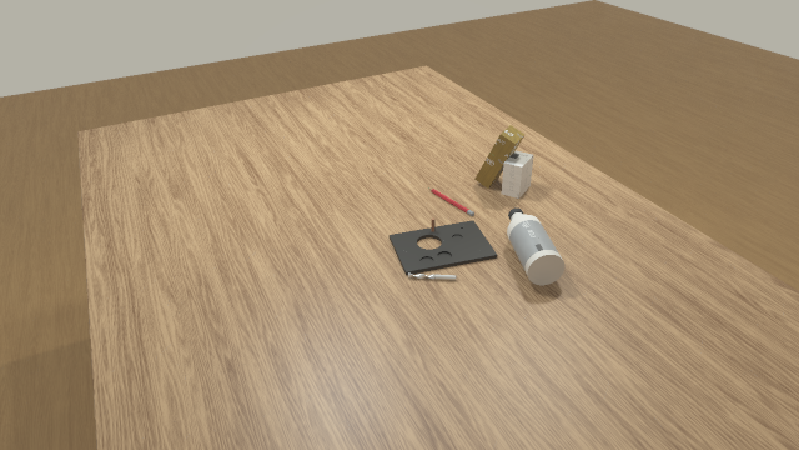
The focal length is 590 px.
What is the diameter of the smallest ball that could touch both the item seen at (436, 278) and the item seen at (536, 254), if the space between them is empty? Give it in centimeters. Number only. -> 12.2
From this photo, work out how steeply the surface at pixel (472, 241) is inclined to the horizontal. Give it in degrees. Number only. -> 0
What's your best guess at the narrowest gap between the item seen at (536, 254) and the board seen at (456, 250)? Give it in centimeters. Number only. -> 3.3
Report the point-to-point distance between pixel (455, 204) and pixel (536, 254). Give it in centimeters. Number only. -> 29.9
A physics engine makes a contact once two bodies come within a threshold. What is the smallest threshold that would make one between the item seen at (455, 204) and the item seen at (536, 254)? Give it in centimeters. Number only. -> 8.5
